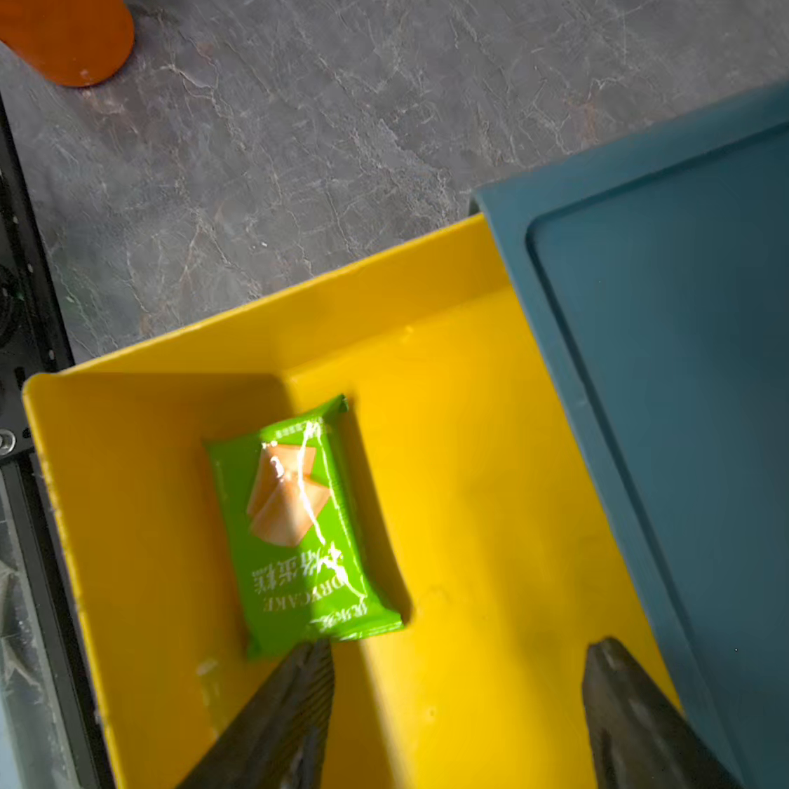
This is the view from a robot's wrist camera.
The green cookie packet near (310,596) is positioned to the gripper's left.
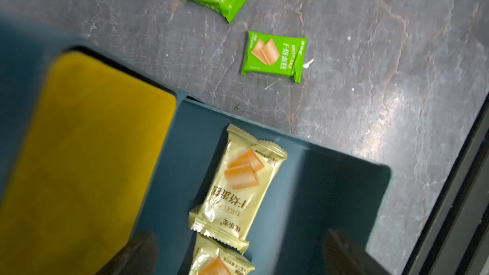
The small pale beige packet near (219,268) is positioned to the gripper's left.
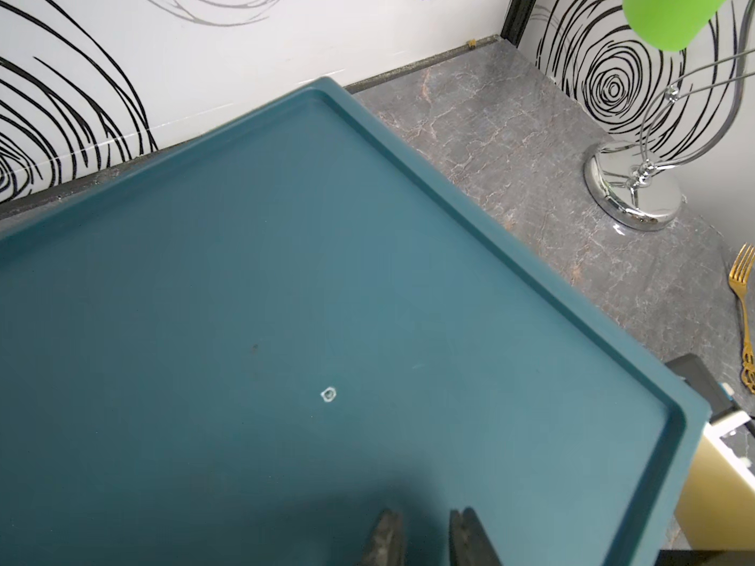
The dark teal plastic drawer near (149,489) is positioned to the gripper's left.
